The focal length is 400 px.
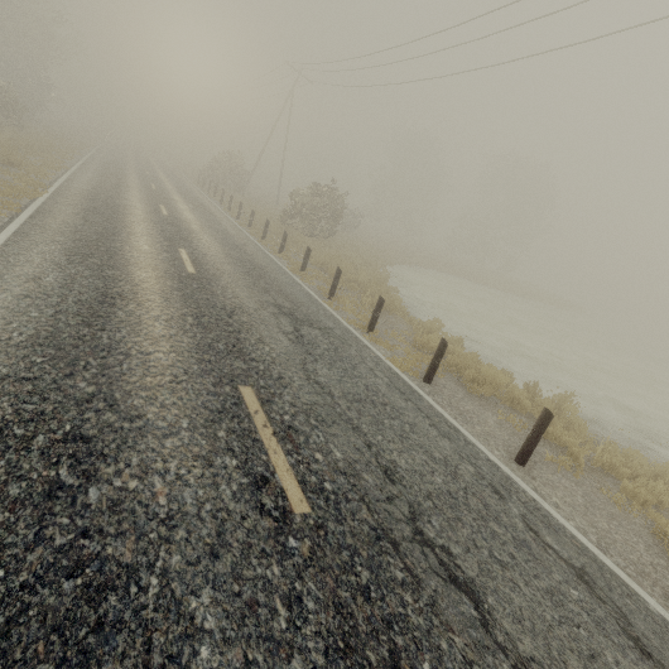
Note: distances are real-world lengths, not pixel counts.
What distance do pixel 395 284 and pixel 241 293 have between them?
13408 millimetres

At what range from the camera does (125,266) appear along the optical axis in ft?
28.1

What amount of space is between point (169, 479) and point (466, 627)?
109 inches

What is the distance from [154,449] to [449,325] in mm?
14413

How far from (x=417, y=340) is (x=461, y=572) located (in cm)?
753

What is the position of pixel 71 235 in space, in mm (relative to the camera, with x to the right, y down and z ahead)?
(-6188, -2331, 9531)

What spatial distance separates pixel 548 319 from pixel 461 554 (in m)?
30.9

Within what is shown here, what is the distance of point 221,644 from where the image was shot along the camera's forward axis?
2.51 metres

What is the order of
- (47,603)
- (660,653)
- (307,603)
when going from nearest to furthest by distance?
(47,603) < (307,603) < (660,653)

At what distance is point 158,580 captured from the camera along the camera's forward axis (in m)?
2.76

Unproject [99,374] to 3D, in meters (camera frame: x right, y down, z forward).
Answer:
(-2.78, 0.47, 4.76)

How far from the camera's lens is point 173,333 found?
633 centimetres

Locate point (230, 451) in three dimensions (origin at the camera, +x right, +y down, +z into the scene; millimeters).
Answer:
(-1087, 1219, 4204)

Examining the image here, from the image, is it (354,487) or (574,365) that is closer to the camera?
(354,487)

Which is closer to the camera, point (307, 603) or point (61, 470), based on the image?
point (307, 603)

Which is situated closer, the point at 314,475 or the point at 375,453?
the point at 314,475

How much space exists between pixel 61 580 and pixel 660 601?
6.01 metres

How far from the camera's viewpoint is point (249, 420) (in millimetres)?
4804

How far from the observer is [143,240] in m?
11.0

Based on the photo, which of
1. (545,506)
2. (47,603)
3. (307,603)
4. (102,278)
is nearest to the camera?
(47,603)

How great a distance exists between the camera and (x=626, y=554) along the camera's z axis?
526 cm

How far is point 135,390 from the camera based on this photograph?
4.67 metres
